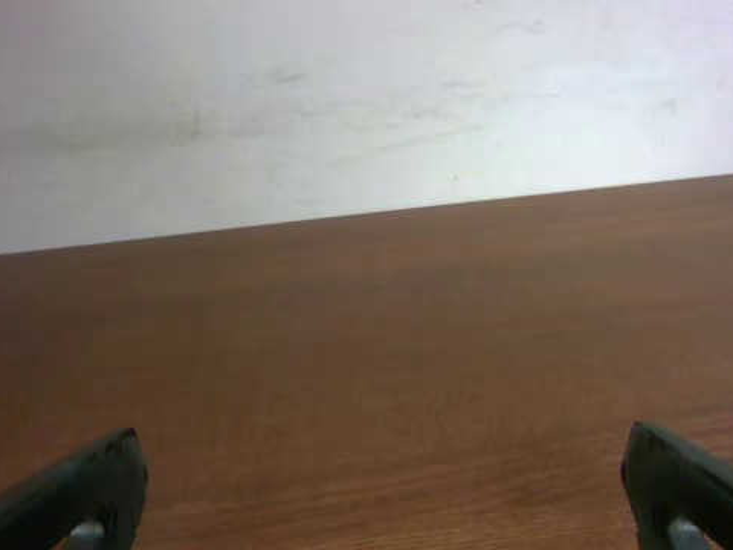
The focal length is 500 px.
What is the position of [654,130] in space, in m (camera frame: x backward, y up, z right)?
(-0.595, 0.179, 0.357)

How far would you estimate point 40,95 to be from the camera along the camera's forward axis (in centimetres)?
54.3

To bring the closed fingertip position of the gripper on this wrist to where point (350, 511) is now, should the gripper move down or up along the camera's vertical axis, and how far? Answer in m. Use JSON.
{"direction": "down", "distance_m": 0.096}

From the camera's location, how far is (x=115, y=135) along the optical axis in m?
0.57

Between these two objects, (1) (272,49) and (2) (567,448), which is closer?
(2) (567,448)

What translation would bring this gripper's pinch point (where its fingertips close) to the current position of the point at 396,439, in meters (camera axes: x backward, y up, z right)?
(-0.217, -0.070, 0.016)

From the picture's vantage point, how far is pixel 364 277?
0.49 m

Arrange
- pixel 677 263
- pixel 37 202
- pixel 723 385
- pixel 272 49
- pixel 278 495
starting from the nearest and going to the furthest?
pixel 278 495 < pixel 723 385 < pixel 677 263 < pixel 272 49 < pixel 37 202

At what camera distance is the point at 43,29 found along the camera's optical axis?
514 millimetres

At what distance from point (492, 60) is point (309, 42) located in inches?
7.98

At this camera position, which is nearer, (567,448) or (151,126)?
(567,448)

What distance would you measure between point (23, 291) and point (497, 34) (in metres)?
0.58

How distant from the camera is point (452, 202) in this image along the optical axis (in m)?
0.63

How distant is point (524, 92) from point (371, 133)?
0.601 ft

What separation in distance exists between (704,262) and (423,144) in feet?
1.05

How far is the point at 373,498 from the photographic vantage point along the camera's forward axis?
27.7 centimetres

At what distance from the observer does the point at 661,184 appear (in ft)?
2.04

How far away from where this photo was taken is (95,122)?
0.56 m

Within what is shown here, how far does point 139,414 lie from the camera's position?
35.7cm

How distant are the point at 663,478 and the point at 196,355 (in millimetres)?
383

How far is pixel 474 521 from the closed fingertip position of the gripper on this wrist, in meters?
0.20

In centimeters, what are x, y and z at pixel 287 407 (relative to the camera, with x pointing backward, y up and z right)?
(-34.7, -9.2, -5.4)

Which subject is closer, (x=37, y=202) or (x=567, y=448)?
(x=567, y=448)

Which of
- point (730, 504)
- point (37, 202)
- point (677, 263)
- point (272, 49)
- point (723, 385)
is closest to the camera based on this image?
point (730, 504)

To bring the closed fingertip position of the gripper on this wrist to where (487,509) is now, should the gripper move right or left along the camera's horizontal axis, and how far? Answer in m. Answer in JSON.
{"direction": "right", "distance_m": 0.062}

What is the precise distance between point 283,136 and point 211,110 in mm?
82

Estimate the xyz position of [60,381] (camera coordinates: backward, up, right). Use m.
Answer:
(-0.398, -0.084, -0.241)
